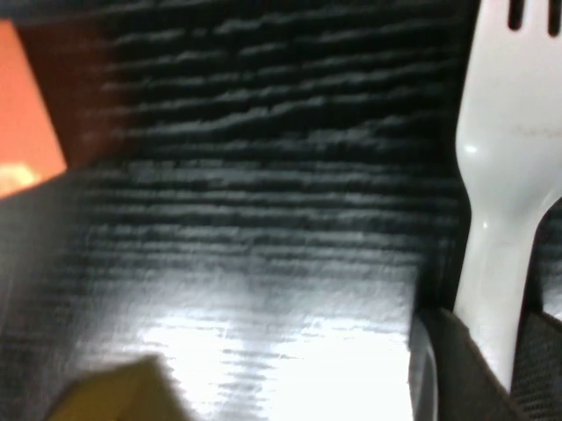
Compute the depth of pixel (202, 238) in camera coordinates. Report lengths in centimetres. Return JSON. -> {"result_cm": 14}
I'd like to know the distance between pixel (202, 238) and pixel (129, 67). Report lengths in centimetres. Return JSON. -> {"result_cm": 5}
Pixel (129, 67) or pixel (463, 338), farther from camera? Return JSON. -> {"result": "pixel (129, 67)"}
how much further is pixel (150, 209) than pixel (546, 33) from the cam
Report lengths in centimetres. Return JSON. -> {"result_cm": 4}
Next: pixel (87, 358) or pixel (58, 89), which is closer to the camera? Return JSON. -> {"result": "pixel (58, 89)"}
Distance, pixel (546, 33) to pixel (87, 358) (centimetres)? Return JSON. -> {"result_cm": 15}
